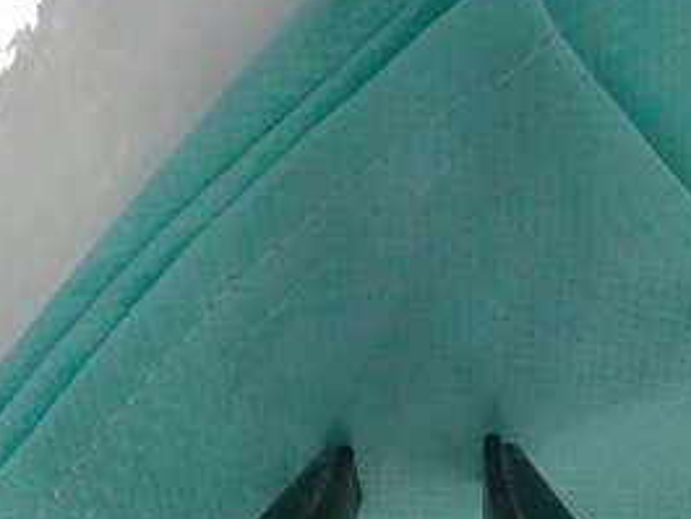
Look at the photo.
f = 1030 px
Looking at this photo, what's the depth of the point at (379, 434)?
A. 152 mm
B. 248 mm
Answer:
A.
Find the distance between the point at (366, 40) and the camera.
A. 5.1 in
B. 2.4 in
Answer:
A.
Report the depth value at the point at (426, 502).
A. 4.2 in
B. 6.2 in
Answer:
B.
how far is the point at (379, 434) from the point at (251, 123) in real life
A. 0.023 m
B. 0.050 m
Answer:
B.
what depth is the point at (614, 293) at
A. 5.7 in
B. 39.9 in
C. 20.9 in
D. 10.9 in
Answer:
A.
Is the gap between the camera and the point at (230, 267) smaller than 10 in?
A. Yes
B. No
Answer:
A.
